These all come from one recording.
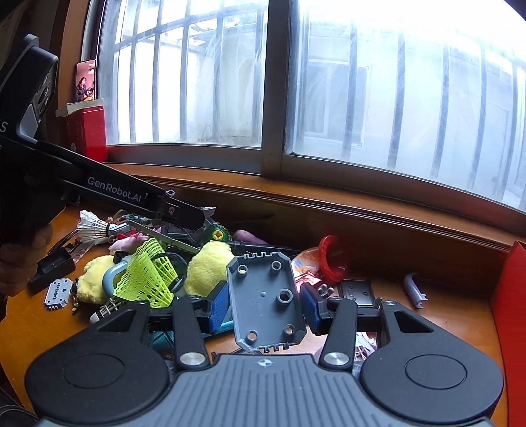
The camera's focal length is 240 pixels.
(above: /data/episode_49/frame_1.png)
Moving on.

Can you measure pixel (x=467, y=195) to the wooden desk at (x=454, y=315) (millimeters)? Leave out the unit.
237
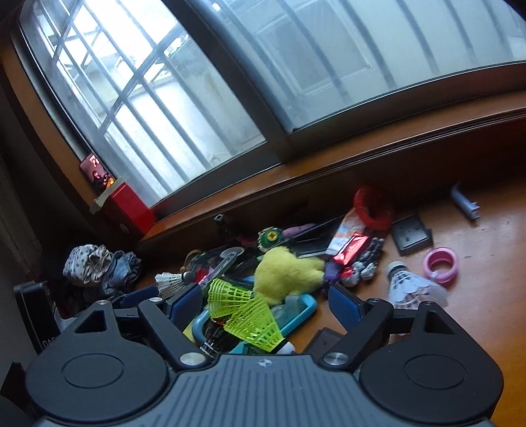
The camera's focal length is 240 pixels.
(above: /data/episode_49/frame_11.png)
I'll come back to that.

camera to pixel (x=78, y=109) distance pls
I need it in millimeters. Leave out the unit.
670
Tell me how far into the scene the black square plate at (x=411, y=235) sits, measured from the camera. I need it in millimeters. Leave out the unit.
278
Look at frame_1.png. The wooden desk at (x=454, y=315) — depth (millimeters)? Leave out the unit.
266
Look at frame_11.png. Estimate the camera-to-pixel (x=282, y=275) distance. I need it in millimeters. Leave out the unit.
313
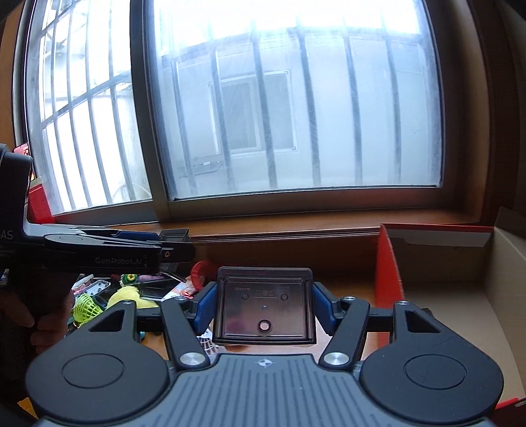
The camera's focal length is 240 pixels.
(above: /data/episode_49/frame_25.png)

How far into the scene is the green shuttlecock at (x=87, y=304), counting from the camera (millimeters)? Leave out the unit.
346
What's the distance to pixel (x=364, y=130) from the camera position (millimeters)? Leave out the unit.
556
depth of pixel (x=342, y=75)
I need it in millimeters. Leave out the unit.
504
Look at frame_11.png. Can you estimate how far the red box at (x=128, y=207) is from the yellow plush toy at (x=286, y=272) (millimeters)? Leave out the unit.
658
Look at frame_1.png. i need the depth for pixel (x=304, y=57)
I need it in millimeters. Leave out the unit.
467
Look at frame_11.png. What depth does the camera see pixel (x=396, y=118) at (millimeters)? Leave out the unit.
346
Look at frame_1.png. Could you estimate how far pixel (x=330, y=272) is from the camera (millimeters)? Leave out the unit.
329
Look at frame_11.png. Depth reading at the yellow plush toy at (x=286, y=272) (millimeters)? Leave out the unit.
313
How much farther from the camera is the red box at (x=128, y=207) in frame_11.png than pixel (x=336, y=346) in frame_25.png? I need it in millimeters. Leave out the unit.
668
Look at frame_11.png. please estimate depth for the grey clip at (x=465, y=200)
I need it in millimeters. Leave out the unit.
242
